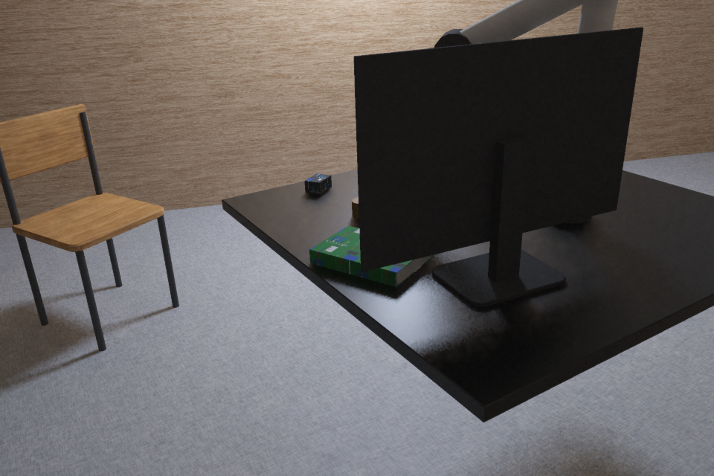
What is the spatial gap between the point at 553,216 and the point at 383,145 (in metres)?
0.422

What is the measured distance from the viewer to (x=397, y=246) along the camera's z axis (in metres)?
1.091

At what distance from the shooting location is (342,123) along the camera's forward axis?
12.548ft

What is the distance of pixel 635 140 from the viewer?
4.335 metres

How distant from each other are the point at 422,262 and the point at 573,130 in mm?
387

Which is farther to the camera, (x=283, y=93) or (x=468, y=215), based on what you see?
(x=283, y=93)

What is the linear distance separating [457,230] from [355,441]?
1041 mm

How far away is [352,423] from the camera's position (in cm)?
200.6

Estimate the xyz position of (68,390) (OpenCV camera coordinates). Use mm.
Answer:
(-1027, 540, 2214)

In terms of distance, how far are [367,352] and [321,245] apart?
1.135 meters

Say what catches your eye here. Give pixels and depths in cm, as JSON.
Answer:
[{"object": "box", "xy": [317, 184], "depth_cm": 167.9}]

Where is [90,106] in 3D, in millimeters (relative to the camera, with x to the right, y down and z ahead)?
(-1485, -731, 3471)

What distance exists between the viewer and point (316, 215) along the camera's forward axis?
1.556 m

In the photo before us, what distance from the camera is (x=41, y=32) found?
10.742 feet

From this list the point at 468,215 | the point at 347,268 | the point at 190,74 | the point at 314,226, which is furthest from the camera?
the point at 190,74

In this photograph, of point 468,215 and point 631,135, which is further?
point 631,135

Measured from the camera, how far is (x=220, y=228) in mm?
3512

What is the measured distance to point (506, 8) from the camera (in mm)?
1351
